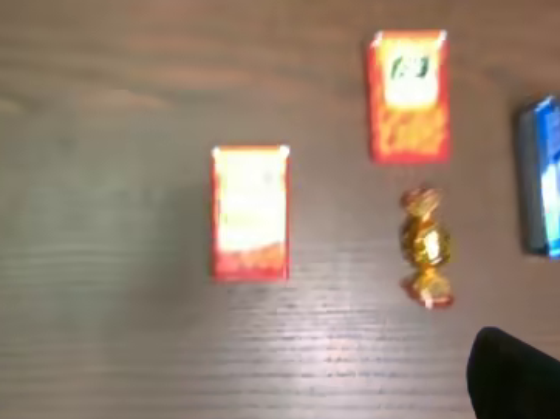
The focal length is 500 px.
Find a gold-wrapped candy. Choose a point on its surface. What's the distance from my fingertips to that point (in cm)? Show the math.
Where the fingertips would meet: at (218, 357), depth ≈ 9.6 cm
Gold-wrapped candy: at (424, 240), depth ≈ 25.7 cm
Forward = object depth - fingertip depth = 25.7 - 9.6 = 16.1 cm
Right of the fingertips ≈ 10.7 cm
Down from the fingertips ≈ 0.0 cm
Total distance = √(forward² + right² + down²) = √(16.1² + 10.7² + 0.0²) = 19.3 cm
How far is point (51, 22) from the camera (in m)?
0.267
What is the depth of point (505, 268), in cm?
26.2
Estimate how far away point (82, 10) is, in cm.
26.9
